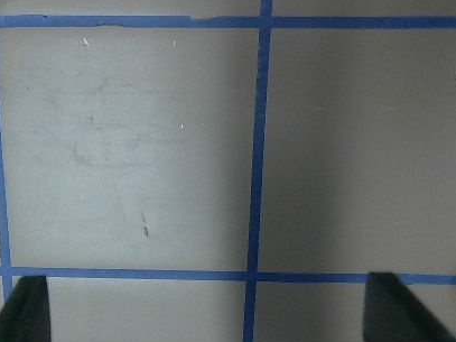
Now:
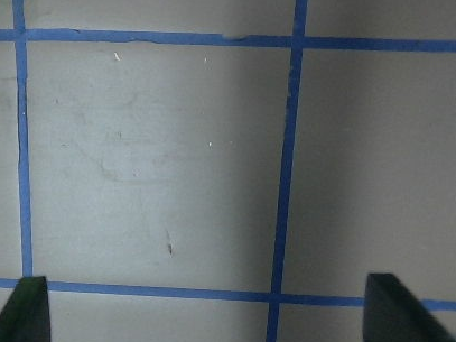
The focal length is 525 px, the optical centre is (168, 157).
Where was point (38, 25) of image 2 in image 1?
[6, 11]
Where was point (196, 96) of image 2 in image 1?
[166, 79]
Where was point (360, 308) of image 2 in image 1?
[337, 286]
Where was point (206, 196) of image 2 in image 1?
[180, 178]
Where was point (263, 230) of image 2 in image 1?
[238, 210]
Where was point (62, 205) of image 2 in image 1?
[37, 192]
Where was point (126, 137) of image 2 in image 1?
[98, 121]
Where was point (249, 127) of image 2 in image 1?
[220, 108]
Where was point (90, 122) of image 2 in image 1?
[61, 108]
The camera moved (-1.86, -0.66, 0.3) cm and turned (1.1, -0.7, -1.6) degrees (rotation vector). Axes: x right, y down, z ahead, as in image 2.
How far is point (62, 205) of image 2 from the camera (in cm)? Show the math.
Same point in image 1: (37, 192)
Lens distortion: small
Without the rotation = (37, 192) rotated by (-1.1, 0.7, 1.6) degrees = (43, 198)
Shift in x = 43 - 62 = -19 px
Pixels from centre = 43 - 168 = -125 px
Depth = (focal length × move right - pixels from centre × move ahead) / shift = (525 × (-1.86) - (-125) × 0.3) / (-19) = (-976.5 - (-37.5)) / (-19) = -939 / (-19) = 49.4 cm
